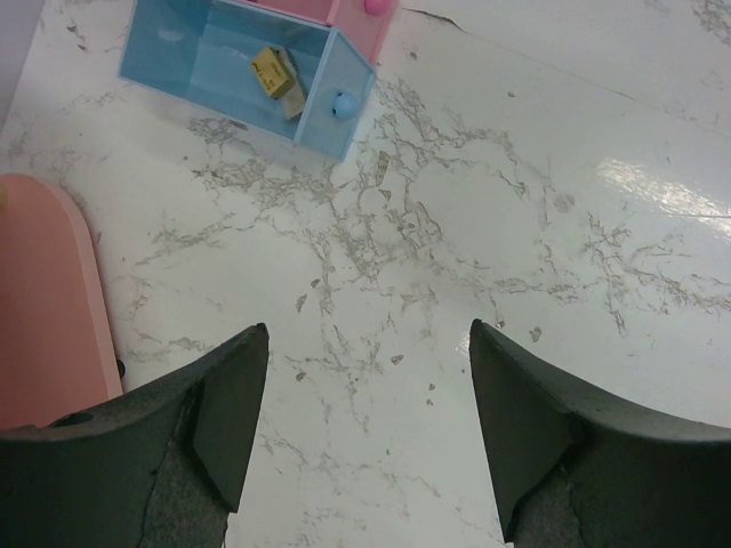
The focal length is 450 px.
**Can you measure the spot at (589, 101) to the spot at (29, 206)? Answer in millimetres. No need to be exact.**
Roughly 494 mm.

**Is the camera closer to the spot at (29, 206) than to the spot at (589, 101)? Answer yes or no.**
No.

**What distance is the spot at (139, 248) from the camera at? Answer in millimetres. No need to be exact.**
Roughly 422 mm.

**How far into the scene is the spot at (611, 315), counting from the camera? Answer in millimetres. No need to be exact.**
Roughly 300 mm.

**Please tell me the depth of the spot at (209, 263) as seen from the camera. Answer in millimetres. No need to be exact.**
Roughly 398 mm.

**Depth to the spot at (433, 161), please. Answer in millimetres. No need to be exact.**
Roughly 333 mm.

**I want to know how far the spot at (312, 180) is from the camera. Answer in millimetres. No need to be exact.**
Roughly 364 mm.

